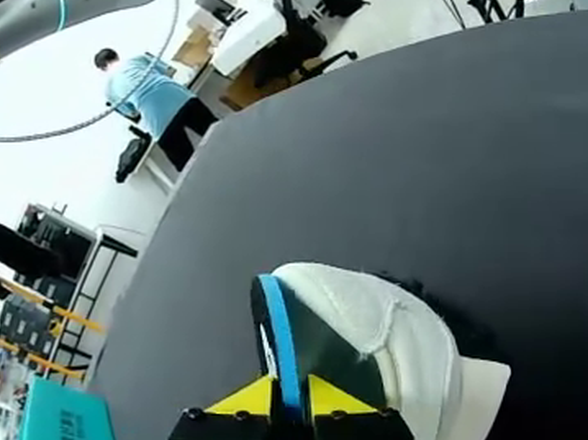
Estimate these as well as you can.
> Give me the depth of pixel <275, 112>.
58 centimeters
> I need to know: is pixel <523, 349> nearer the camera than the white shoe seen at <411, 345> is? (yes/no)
No
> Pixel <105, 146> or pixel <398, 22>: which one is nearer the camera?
Pixel <398, 22>
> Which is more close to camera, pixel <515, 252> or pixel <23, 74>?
Pixel <515, 252>
